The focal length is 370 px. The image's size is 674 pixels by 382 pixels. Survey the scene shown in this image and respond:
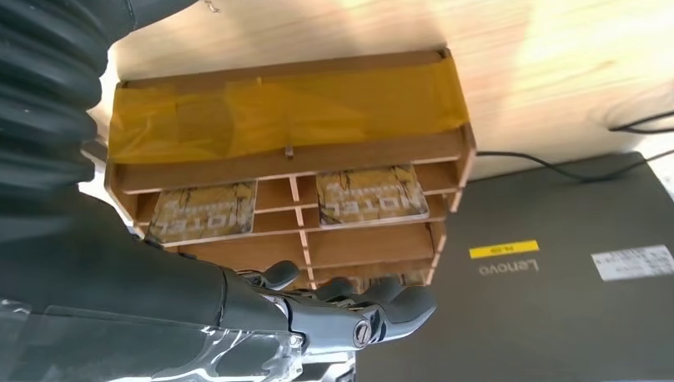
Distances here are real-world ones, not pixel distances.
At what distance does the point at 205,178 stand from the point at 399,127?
0.366ft

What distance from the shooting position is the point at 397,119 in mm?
211

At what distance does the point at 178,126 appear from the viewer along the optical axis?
21.1 cm

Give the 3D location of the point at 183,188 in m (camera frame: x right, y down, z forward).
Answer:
(-0.086, -0.001, 0.207)

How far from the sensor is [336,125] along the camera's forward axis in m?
0.210

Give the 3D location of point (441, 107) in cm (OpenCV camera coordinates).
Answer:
(6.0, -4.8, 21.3)

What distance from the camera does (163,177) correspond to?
0.207m

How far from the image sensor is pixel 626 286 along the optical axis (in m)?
0.353

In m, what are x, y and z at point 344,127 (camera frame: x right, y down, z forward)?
(0.004, -0.036, 0.210)

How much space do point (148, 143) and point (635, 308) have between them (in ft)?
1.397

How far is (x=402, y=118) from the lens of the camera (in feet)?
0.695

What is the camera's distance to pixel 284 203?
226mm

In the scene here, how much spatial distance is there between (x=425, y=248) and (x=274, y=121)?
0.159 m

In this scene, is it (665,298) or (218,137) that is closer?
(218,137)

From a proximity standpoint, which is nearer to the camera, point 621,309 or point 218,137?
point 218,137

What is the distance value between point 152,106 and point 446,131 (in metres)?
0.170

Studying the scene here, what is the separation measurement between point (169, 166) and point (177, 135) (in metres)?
0.018

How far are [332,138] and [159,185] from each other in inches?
3.90

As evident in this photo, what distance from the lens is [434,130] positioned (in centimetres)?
21.0

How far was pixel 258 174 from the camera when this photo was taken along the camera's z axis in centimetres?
20.5
